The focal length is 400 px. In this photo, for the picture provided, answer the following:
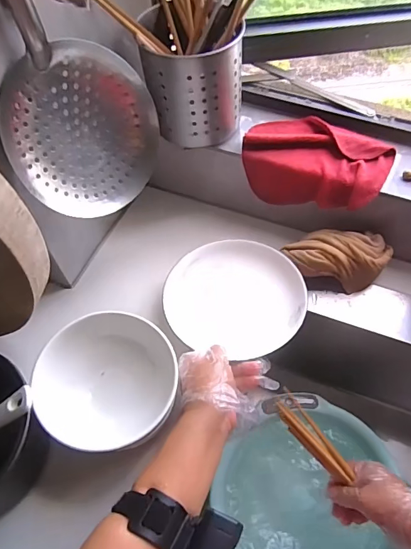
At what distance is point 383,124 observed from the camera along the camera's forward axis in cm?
58.2

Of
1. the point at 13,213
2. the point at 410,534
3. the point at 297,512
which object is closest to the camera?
the point at 13,213

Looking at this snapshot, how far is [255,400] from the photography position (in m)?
0.601

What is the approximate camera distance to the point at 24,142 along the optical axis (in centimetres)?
41.5

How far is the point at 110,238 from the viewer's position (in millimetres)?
648

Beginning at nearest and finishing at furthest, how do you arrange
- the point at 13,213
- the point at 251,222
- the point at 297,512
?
the point at 13,213 → the point at 297,512 → the point at 251,222

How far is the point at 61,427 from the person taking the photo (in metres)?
0.391

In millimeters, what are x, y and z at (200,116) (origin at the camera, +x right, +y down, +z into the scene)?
(-5, -198, 524)

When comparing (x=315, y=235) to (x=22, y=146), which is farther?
(x=315, y=235)

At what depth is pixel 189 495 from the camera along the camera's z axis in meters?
0.346

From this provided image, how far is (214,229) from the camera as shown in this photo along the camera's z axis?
67.9cm

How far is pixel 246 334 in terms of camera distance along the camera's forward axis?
0.502m

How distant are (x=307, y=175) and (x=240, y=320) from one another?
0.213 m

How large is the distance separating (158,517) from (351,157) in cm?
47.5

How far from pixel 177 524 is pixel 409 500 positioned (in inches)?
9.94

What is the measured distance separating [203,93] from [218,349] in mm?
304

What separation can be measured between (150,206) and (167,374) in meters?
0.346

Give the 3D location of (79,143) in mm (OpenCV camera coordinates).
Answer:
(-135, -141, 458)

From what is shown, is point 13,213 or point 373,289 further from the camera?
point 373,289

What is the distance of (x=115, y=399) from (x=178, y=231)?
32.3cm

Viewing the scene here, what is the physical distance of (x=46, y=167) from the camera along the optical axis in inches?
17.20

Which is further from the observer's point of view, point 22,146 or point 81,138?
point 81,138

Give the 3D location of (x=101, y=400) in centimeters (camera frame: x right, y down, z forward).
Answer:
(-11.1, 13.5, 43.5)
